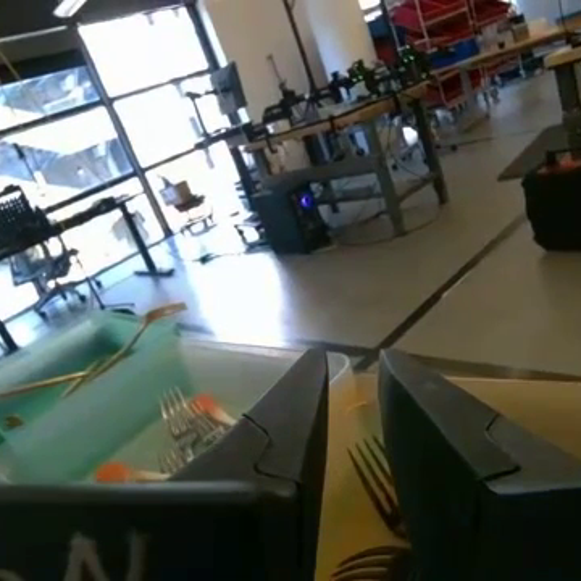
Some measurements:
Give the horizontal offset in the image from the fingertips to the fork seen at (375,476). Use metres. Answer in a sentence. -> To be in line with the fork seen at (375,476), the fingertips should slide 0.026 metres right.
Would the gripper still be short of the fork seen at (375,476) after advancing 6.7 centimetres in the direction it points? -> yes
